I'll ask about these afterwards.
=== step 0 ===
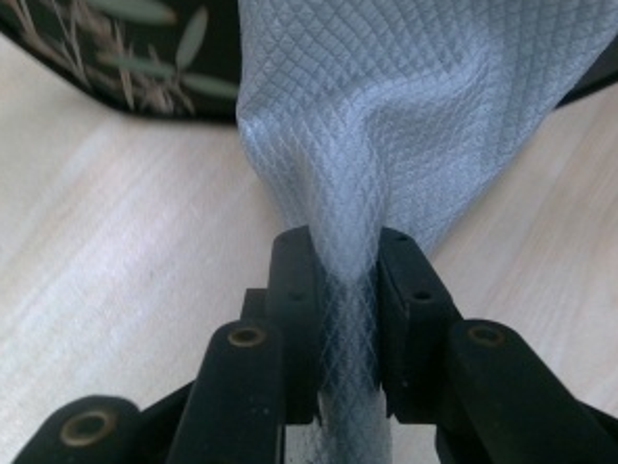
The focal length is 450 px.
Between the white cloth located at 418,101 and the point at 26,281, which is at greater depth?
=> point at 26,281
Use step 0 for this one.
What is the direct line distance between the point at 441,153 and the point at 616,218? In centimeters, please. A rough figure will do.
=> 10
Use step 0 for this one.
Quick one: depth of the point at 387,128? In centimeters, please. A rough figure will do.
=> 9
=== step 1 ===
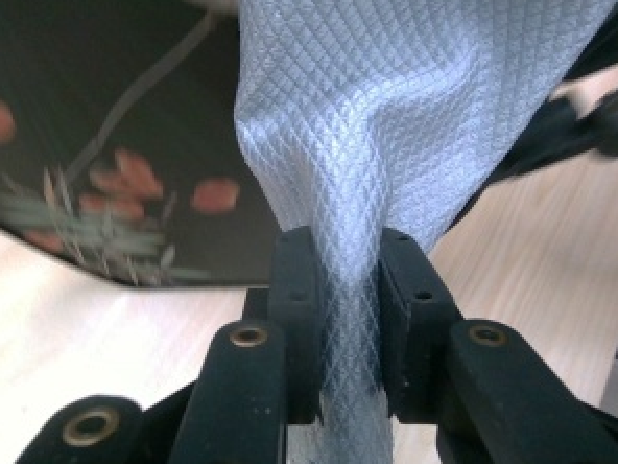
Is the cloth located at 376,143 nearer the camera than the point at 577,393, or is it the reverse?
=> cloth located at 376,143
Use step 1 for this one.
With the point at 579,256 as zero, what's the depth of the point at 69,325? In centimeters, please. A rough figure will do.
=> -5
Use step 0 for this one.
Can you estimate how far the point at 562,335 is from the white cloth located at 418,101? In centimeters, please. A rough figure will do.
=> 10
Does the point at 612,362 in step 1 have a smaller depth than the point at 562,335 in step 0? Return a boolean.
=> false
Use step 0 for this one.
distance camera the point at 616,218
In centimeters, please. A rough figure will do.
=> 16
